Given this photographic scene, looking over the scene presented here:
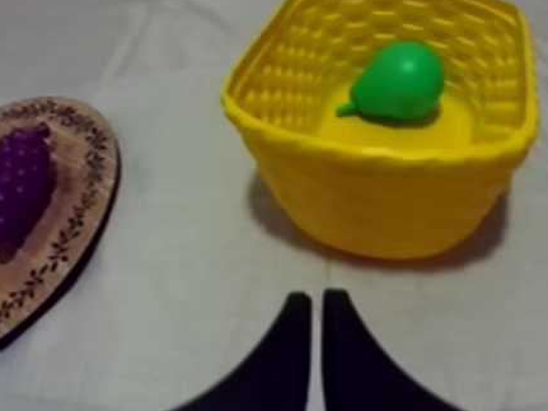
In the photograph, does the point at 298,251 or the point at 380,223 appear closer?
the point at 380,223

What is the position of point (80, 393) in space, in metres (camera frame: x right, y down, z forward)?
(-0.121, 0.114, 0.272)

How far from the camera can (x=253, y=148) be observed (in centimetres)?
27.3

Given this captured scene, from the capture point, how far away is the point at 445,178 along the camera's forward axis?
0.754ft

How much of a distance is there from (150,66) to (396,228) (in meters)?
0.346

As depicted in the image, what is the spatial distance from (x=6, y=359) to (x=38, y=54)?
0.428m

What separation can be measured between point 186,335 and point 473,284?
0.180 metres

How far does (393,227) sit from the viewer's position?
0.271 m

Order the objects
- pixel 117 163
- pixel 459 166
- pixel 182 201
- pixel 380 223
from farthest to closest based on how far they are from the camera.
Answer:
pixel 117 163 > pixel 182 201 > pixel 380 223 > pixel 459 166

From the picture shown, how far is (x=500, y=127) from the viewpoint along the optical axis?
31.7cm

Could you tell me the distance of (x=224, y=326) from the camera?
0.964 feet

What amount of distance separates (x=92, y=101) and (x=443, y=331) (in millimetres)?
395

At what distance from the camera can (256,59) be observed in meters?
0.307

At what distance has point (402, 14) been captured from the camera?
1.247ft

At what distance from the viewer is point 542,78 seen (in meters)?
0.416

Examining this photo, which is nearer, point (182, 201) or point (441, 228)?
point (441, 228)

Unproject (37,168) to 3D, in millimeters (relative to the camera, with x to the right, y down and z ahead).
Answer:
(-193, -29, 369)

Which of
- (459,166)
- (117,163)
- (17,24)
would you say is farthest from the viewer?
(17,24)

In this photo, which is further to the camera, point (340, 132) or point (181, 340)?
point (340, 132)

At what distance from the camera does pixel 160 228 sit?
1.155 ft

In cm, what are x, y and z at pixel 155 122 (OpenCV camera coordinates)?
(-10.8, -7.4, 43.6)

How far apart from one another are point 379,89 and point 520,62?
0.115 metres

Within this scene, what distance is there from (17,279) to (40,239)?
38 mm
